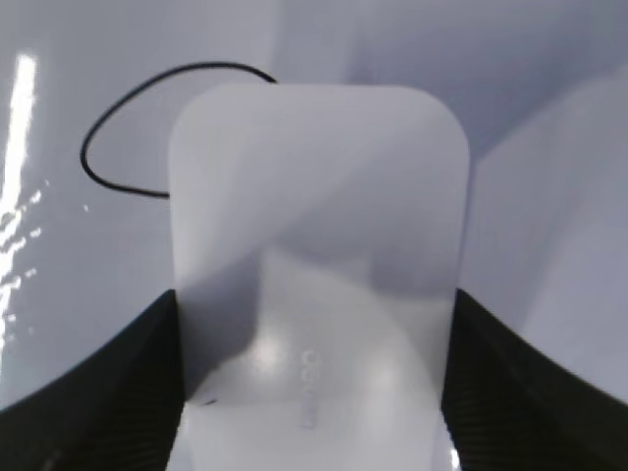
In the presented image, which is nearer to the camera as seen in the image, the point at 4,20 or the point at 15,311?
the point at 4,20

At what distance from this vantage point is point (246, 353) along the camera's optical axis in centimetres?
10.8

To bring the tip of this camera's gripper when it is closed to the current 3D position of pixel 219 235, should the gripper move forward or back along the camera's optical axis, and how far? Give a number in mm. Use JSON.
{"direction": "back", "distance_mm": 19}

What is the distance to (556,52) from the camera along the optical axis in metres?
0.16

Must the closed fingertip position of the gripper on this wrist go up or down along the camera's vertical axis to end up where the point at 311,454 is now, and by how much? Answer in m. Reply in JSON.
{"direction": "down", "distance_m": 0.030}

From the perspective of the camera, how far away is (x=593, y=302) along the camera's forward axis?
0.18 meters

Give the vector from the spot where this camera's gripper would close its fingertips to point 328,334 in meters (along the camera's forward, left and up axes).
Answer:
(-0.014, -0.004, -0.001)

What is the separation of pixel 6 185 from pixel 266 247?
0.419ft

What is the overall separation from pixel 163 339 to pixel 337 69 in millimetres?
108

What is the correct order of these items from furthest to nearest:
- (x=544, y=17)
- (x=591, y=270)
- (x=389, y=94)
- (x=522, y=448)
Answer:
(x=591, y=270), (x=544, y=17), (x=389, y=94), (x=522, y=448)

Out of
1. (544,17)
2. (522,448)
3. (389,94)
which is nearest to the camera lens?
(522,448)

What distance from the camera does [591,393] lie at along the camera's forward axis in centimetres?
7.5

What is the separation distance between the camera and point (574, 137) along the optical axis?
6.56 inches

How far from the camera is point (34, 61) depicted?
165mm

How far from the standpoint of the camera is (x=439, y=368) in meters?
0.11

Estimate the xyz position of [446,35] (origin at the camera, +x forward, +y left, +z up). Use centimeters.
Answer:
(16.0, -4.3, 6.0)

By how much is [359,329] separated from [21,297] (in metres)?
0.15

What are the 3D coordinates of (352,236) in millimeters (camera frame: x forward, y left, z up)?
(102, -8, -4)

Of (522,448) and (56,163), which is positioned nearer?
(522,448)

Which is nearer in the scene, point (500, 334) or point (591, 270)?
point (500, 334)

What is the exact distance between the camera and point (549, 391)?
0.07 metres

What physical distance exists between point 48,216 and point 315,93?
0.430 feet

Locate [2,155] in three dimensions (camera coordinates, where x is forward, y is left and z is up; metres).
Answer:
(0.174, 0.112, 0.022)

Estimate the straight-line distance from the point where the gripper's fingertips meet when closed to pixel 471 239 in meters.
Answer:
0.08

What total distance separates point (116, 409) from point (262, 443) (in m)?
0.05

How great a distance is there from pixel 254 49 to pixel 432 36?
59 millimetres

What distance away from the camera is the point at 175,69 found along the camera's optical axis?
0.17m
